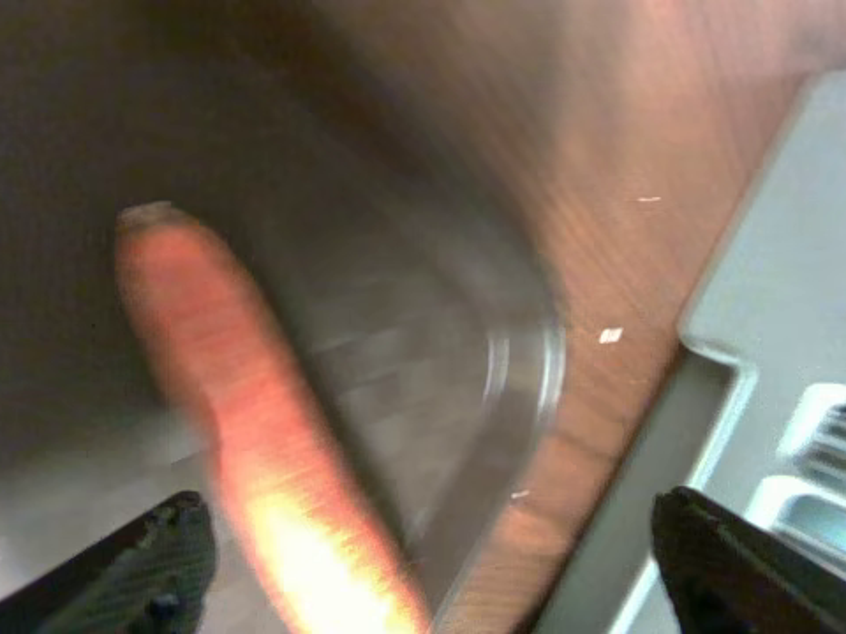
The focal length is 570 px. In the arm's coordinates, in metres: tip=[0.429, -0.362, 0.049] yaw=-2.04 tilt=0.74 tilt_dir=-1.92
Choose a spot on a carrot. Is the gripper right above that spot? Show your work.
Carrot: pixel (316, 545)
Going straight down, the gripper lands at: (308, 430)
Error right in the picture ≈ -0.003 m
Error up in the picture ≈ -0.026 m
Picture right, in the arm's axes = (cos(yaw), sin(yaw)) = (cos(-2.04), sin(-2.04)) = (-0.452, -0.892)
Picture up, in the arm's axes = (-sin(yaw), cos(yaw)) = (0.892, -0.452)
Move = error right × picture right + error up × picture up = -0.003 × (-0.452, -0.892) + (-0.026) × (0.892, -0.452) = (-0.022, 0.014) m
New position = tip + move = (0.429, -0.362) + (-0.022, 0.014) = (0.407, -0.348) m
Distance to move = √((-0.022)² + 0.014²) = 0.026 m
Lined up (within 0.02 m)? 0.026 ≥ 0.02, so no
